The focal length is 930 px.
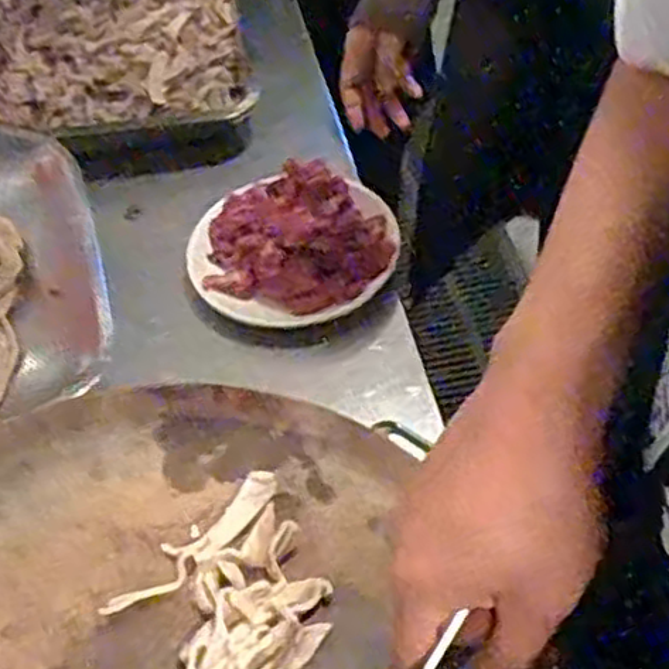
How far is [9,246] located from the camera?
71.5 centimetres

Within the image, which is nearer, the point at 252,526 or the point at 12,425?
the point at 252,526

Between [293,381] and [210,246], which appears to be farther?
[210,246]

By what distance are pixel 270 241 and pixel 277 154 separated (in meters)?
0.163

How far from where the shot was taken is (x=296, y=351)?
0.680 metres

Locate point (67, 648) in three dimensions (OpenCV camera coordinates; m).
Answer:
(-0.138, 0.162, 0.473)

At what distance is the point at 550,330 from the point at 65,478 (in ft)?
1.040

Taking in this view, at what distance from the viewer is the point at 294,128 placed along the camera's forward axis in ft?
2.703

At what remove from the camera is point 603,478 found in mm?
325

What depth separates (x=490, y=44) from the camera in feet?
2.786

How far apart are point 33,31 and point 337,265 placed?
0.395 meters

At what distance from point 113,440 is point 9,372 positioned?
0.162 m

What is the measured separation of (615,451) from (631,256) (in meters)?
0.067

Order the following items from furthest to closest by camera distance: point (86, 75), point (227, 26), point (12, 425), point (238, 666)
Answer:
point (227, 26) > point (86, 75) > point (12, 425) > point (238, 666)

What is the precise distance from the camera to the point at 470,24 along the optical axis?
0.818 metres

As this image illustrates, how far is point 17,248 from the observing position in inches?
28.27

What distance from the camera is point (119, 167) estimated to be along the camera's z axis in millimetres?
793

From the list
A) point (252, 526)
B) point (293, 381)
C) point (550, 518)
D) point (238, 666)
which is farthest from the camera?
point (293, 381)

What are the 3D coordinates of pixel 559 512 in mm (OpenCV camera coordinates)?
(78, 62, 326)

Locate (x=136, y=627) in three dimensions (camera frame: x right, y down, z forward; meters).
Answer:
(-0.103, 0.152, 0.478)

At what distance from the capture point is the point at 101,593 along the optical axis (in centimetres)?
49.1

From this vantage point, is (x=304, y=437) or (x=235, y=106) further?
(x=235, y=106)

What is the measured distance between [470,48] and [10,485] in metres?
0.551
